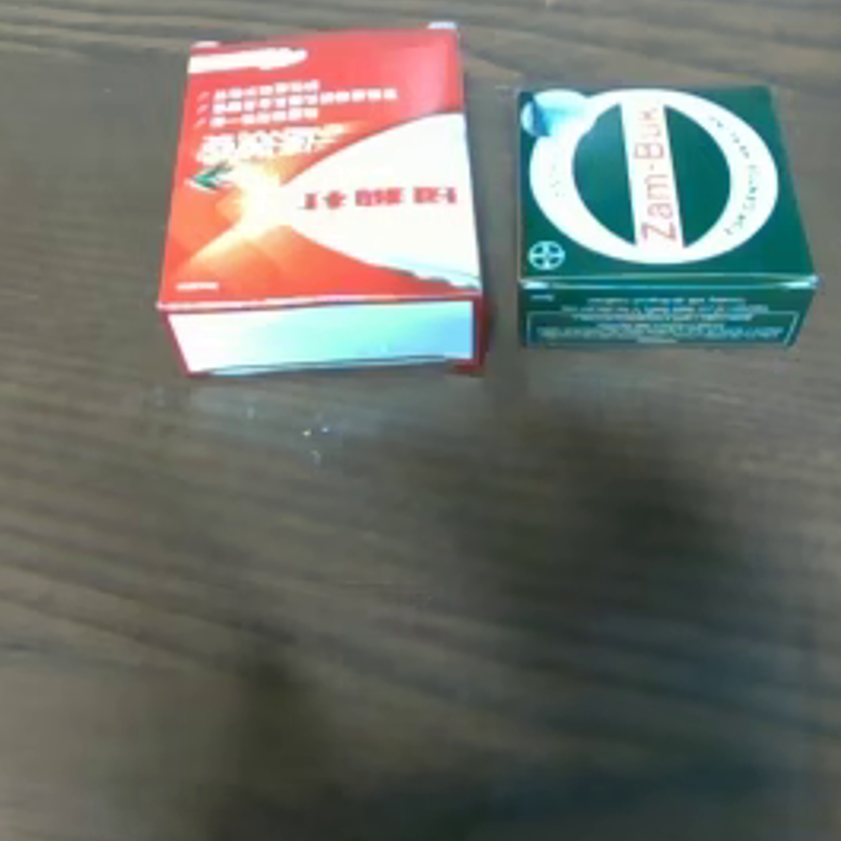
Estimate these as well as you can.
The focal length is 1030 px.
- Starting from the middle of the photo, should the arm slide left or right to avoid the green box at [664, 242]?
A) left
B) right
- A
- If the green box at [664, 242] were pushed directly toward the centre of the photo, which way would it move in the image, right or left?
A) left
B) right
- A
